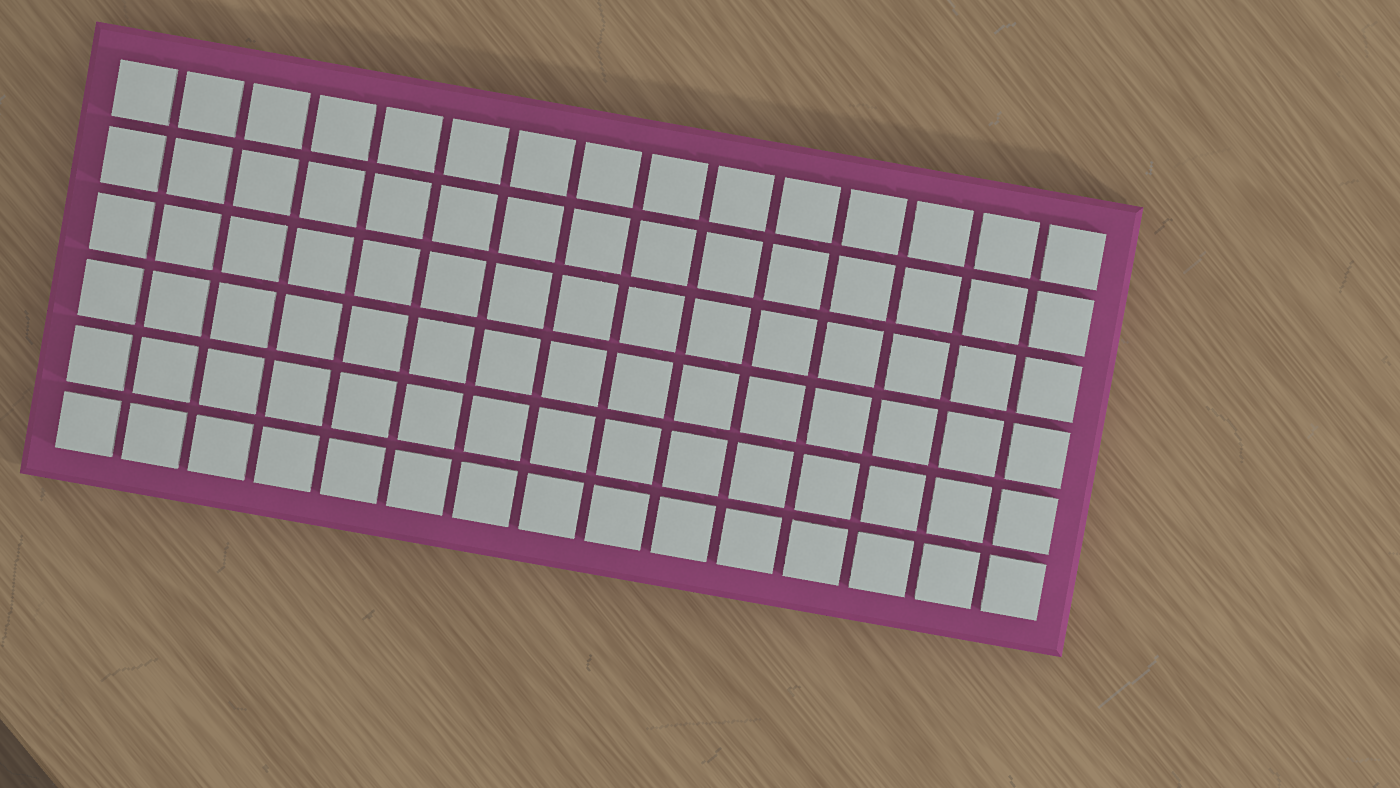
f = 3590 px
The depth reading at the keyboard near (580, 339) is one hundred two centimetres.
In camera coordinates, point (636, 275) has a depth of one hundred one centimetres.
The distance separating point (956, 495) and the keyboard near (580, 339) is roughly twelve centimetres.
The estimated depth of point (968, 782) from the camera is one hundred four centimetres.
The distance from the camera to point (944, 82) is one hundred three centimetres.
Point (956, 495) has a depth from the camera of one hundred two centimetres.
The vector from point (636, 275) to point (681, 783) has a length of fifteen centimetres.
